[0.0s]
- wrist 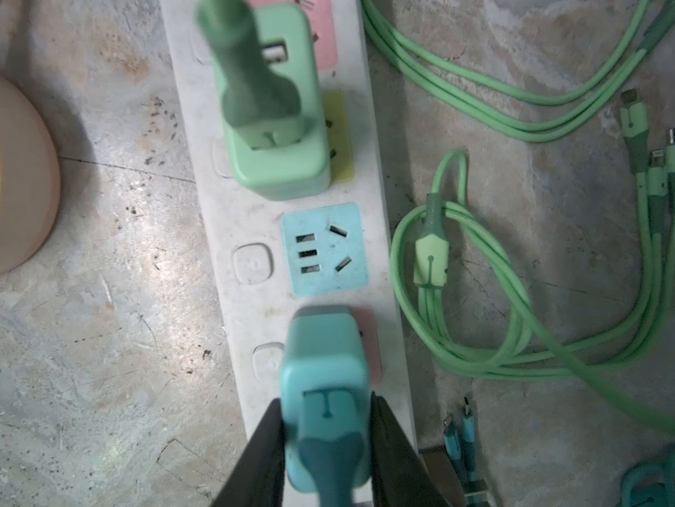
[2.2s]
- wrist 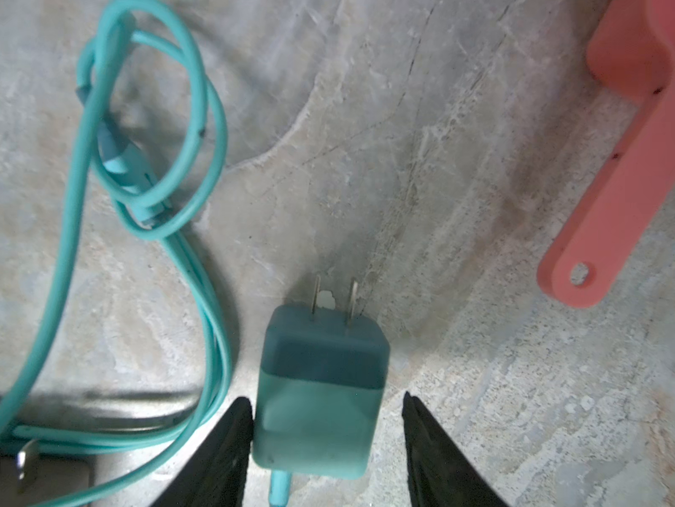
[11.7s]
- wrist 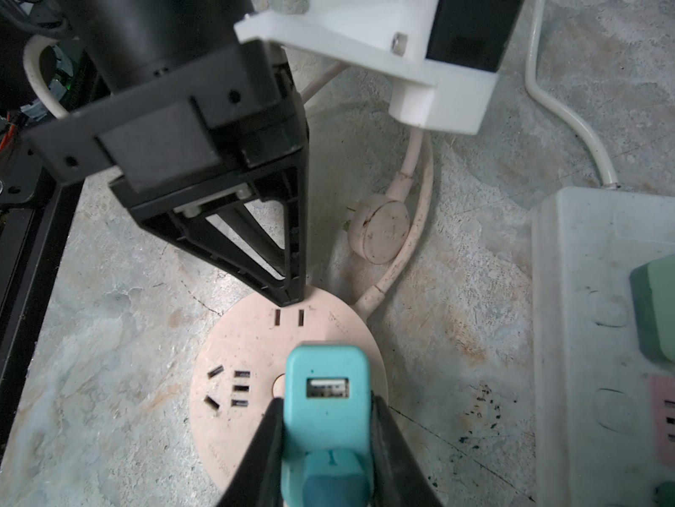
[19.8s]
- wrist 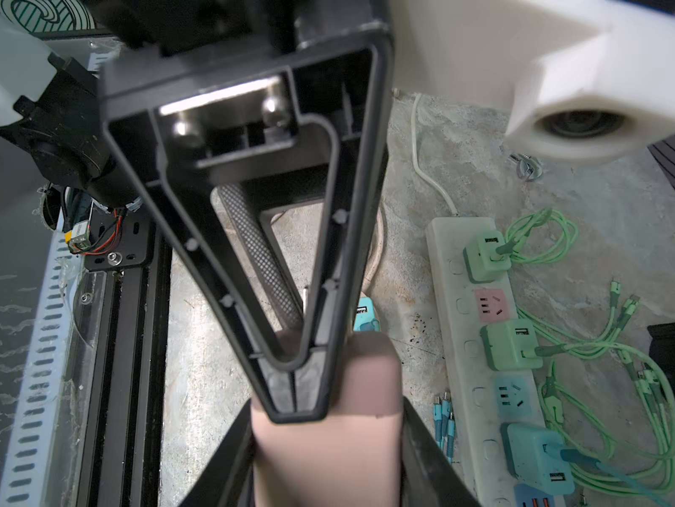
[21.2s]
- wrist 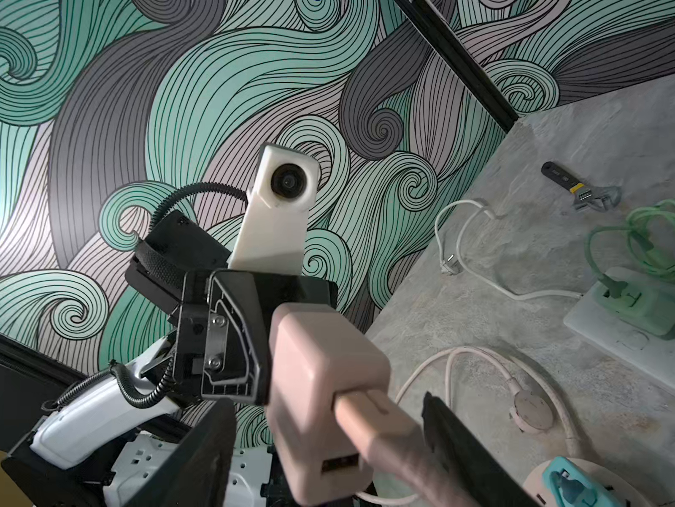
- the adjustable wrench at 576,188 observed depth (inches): 17.0
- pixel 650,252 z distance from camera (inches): 10.9
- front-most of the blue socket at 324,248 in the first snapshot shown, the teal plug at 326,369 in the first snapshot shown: teal plug
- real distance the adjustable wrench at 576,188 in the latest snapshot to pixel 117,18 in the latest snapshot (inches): 32.2
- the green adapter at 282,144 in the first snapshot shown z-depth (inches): 2.7
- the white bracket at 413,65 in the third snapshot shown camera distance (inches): 3.6
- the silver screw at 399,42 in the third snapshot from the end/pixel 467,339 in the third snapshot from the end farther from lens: pixel 467,339 in the third snapshot from the end
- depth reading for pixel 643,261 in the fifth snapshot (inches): 11.5
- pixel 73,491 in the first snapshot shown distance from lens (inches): 6.4
